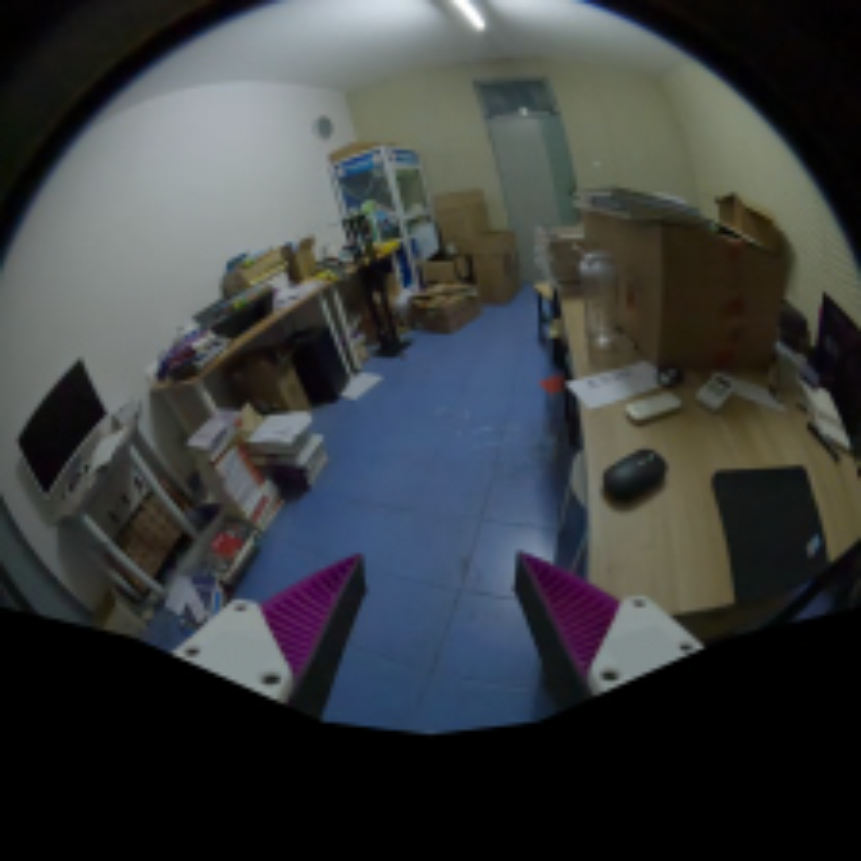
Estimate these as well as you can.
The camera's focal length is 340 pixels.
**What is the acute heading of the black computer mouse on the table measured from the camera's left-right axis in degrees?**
17°

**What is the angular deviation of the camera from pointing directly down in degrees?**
53°

